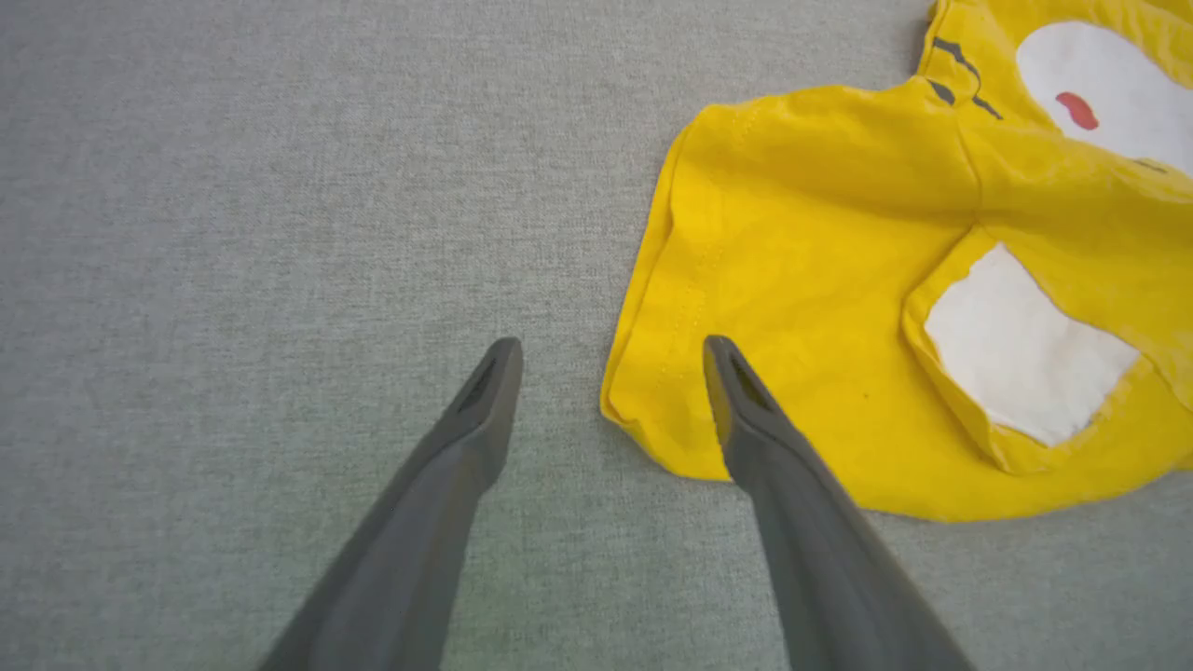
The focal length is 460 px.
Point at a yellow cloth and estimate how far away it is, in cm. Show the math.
Position in the image: (843, 192)
Opposite edges: (897, 88), (897, 513)
Apparent size = 513 - 88 = 425 px
Real size ≈ 13.8 cm
Distance from the camera = focal length × real size / apparent size = 460 × 13.8 / 425 = 14.9 cm
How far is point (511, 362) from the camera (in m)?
0.107
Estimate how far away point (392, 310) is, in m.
0.136
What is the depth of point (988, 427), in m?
0.137
